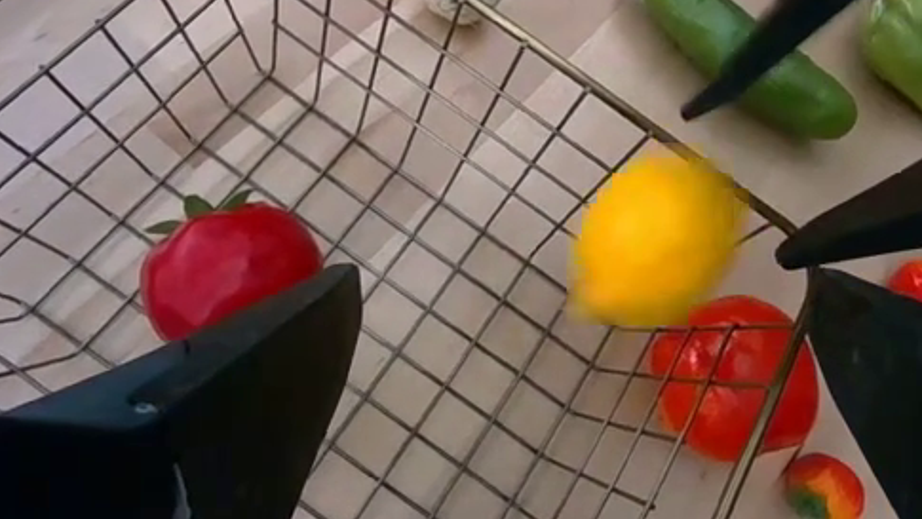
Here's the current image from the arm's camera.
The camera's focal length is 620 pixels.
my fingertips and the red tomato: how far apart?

about 17.6 cm

